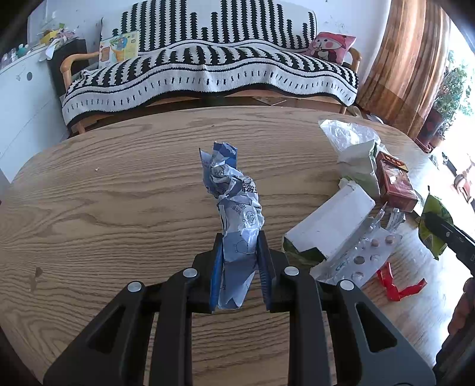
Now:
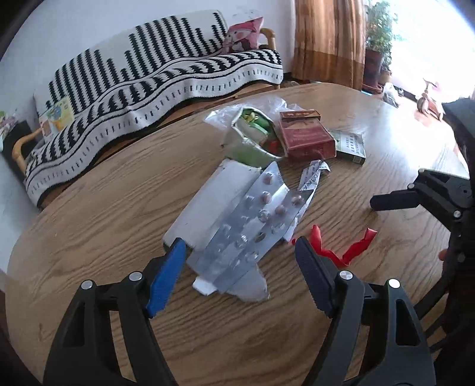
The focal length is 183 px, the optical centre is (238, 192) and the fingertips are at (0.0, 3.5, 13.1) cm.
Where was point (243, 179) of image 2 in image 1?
[366, 207]
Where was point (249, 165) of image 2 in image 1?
[368, 195]
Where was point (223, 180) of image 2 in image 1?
[351, 201]
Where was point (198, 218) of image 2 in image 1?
[330, 229]
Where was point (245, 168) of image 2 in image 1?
[368, 198]
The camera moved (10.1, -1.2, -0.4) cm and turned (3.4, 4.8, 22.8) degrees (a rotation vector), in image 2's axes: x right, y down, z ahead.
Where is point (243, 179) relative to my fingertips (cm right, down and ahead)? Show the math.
Same point in image 1: (366, 207)
Lens distortion: too large to triangulate
Depth by eye ≈ 15.1 cm
Right of the camera = (x − centre x) × depth ÷ focal length = (243 − 238) × 15.1 ÷ 183 = 0.4 cm
Down from the camera = (y − centre y) × depth ÷ focal length = (179 − 192) × 15.1 ÷ 183 = -1.1 cm
From the fingertips = (right, down, depth) − fingertips = (0.4, -1.1, 15.1) − (0.0, 3.5, 13.1) = (0.4, -4.6, 2.0) cm
Between the fingers? no
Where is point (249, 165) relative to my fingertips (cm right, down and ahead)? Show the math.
Same point in image 1: (368, 195)
Lens distortion: too large to triangulate
Depth by eye ≈ 17.6 cm
Right of the camera = (x − centre x) × depth ÷ focal length = (249 − 238) × 17.6 ÷ 183 = 1.1 cm
Down from the camera = (y − centre y) × depth ÷ focal length = (165 − 192) × 17.6 ÷ 183 = -2.6 cm
From the fingertips = (right, down, depth) − fingertips = (1.1, -2.6, 17.6) − (0.0, 3.5, 13.1) = (1.1, -6.1, 4.5) cm
Between the fingers? no
